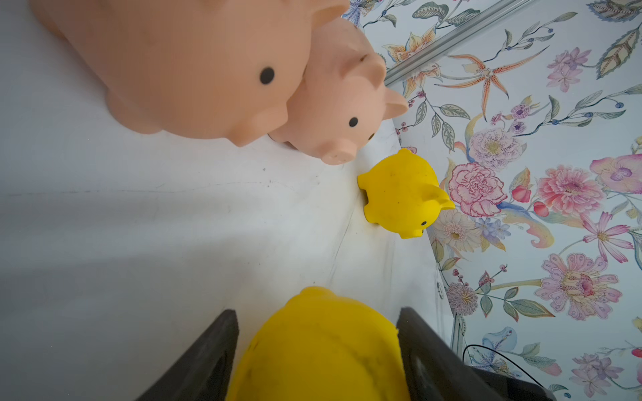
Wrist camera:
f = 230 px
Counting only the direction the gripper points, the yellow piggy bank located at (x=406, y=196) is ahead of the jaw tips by 7.8 in.
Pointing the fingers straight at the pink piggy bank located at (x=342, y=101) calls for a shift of 0.7 in to the right and 2.8 in up.
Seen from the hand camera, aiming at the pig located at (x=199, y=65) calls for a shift up.
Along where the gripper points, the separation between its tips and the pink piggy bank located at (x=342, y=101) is 4.4 in.
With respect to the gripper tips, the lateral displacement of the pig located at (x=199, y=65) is 1.6 in to the left.
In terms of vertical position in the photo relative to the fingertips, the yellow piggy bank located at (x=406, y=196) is further up.
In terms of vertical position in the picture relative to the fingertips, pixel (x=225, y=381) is further down.
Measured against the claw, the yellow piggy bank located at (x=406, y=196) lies right.
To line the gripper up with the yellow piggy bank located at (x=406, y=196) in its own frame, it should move 4.5 in to the right and 1.8 in down.
